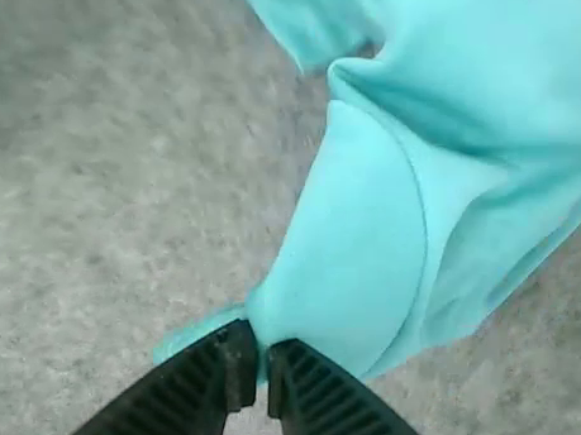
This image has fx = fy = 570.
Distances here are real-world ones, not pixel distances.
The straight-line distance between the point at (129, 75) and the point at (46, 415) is 155mm.
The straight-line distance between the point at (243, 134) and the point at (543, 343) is 163mm.
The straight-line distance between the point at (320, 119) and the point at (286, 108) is 14mm.
